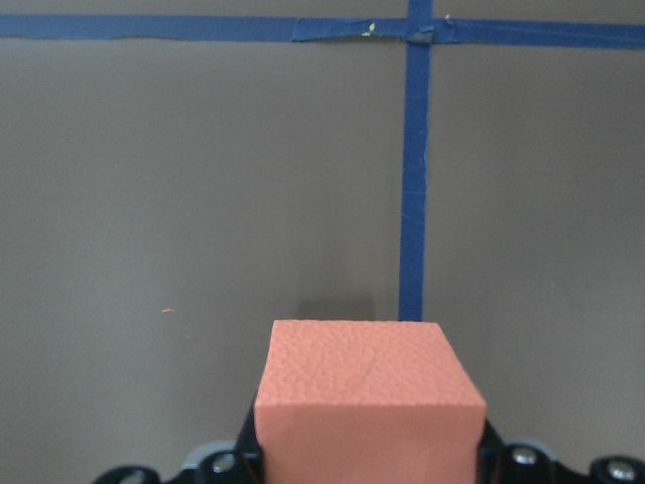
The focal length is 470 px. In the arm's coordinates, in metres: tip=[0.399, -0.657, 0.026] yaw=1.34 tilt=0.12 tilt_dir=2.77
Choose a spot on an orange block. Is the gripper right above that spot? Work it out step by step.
Orange block: at (366, 402)
Going straight down, the gripper lands at: (359, 412)
Gap right in the image ~ -0.002 m
Gap up in the image ~ 0.017 m
Image right, in the arm's axes = (cos(yaw), sin(yaw)) = (cos(1.34), sin(1.34)) = (0.229, 0.973)
Image up, in the arm's axes = (-sin(yaw), cos(yaw)) = (-0.973, 0.229)
Move = gap right * image right + gap up * image up = -0.002 * (0.229, 0.973) + 0.017 * (-0.973, 0.229) = (-0.017, 0.002) m
Target = tip + move = (0.399, -0.657) + (-0.017, 0.002) = (0.382, -0.655) m
Distance to move = sqrt((-0.017)**2 + 0.002**2) = 0.017 m
Lined up (within 0.02 m)? 0.017 < 0.02, so yes
